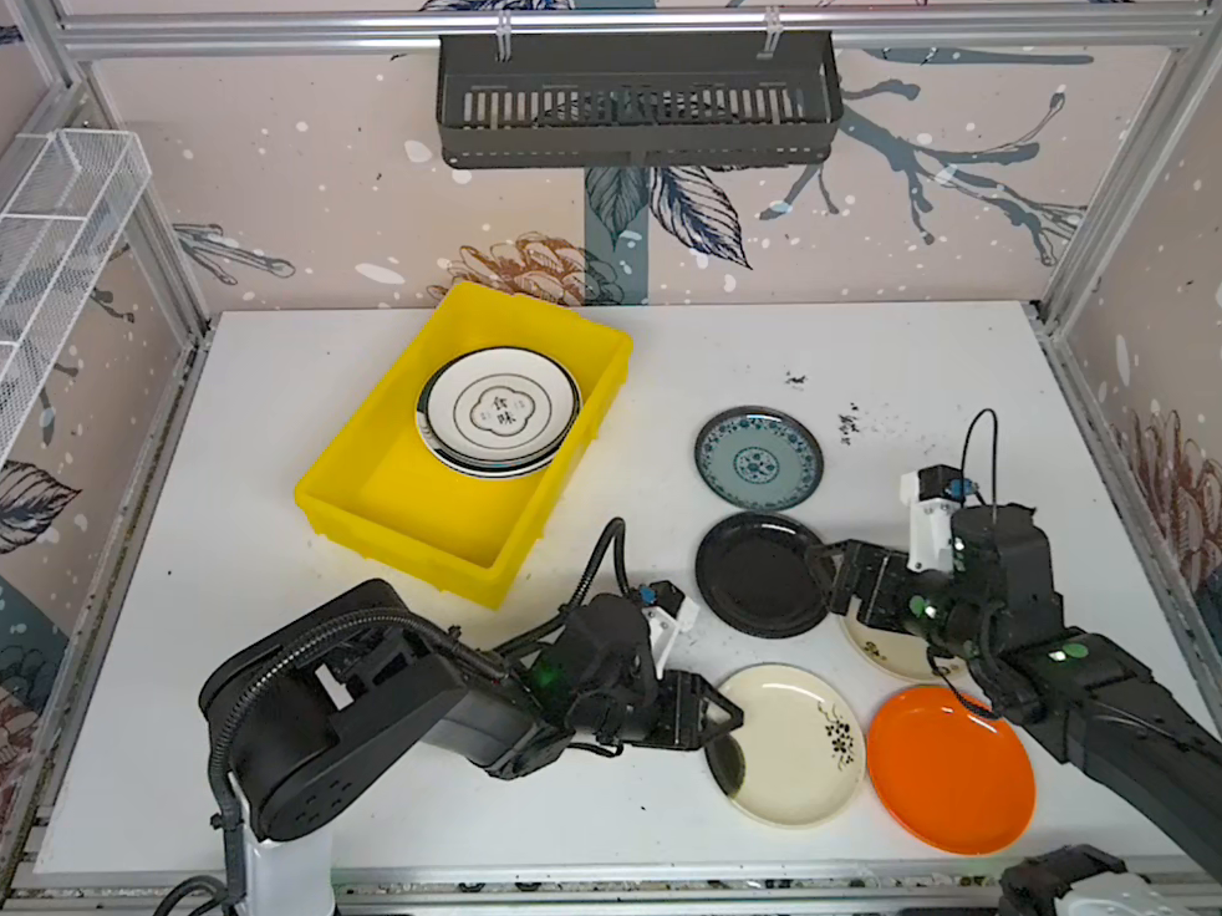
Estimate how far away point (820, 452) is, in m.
1.08
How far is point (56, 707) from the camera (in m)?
0.95
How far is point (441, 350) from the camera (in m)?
1.14
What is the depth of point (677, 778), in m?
0.85
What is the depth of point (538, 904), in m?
0.78
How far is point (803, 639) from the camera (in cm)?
92.7
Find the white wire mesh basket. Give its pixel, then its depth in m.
(55, 215), 0.911 m
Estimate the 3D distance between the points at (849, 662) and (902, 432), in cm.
33.0
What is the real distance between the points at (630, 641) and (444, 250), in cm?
67.6
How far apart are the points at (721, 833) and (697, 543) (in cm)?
29.4
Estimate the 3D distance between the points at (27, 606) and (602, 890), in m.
0.64
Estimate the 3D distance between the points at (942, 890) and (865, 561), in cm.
31.7
